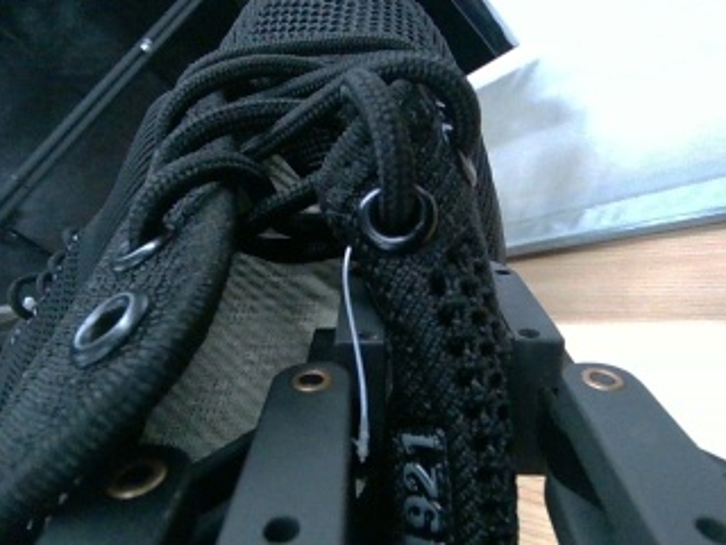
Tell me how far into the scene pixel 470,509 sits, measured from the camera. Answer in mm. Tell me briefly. Depth: 71 mm.
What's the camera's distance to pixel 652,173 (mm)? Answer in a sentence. Its depth is about 278 mm.
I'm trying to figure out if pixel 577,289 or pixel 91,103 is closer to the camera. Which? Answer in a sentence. The nearer one is pixel 577,289.
